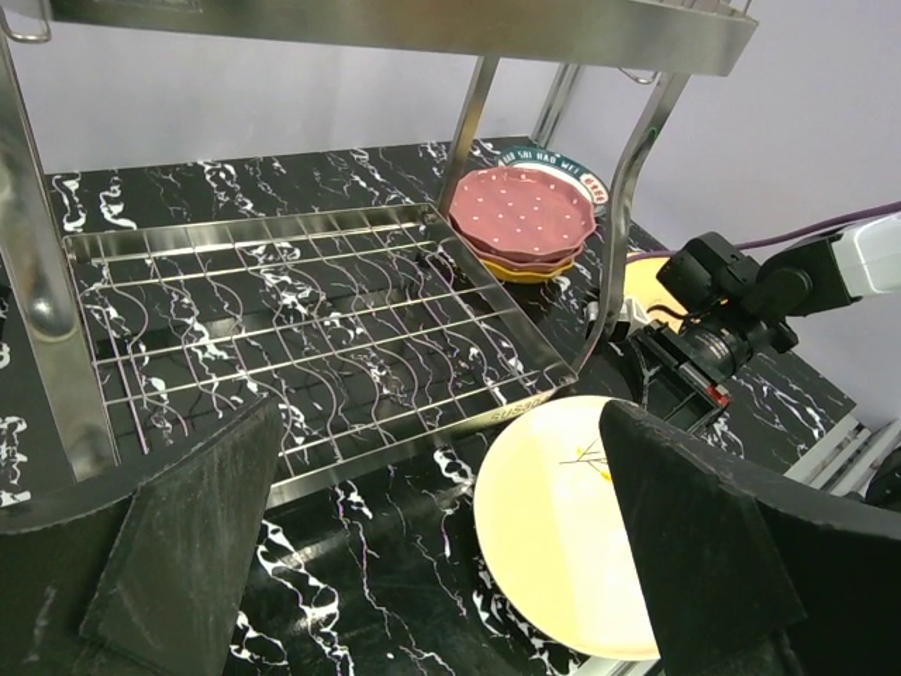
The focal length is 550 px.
(1) Give the along-axis distance from the fingertip plane to the tan plate at (549, 521).
A. 26 mm
B. 40 mm
C. 98 mm
D. 62 mm
Solution: C
(2) Does the end effector need a leftward or rightward shift to align with the tan plate at (549, 521)?
A. right
B. left
Solution: A
